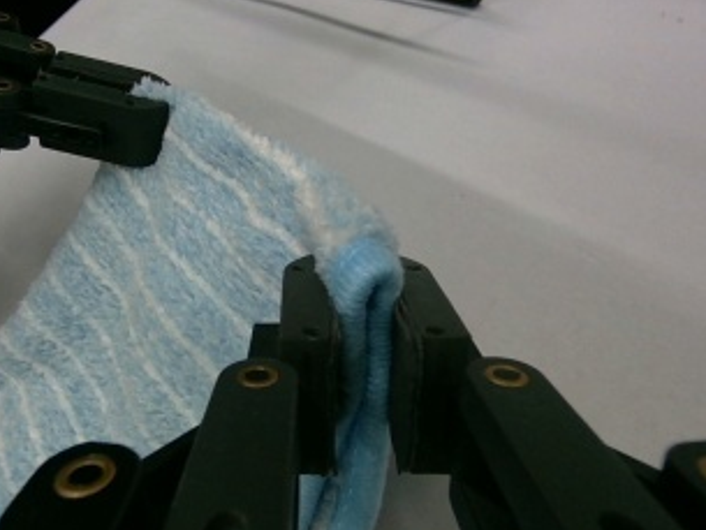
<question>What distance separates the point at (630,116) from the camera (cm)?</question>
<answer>16.6cm</answer>
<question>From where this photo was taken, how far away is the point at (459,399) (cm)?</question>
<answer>7.3cm</answer>
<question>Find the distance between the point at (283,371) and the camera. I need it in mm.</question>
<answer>70mm</answer>
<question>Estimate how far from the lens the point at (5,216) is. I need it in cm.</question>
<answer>26.2cm</answer>
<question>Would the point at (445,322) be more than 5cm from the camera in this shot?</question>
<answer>Yes</answer>
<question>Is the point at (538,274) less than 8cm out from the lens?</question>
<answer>No</answer>
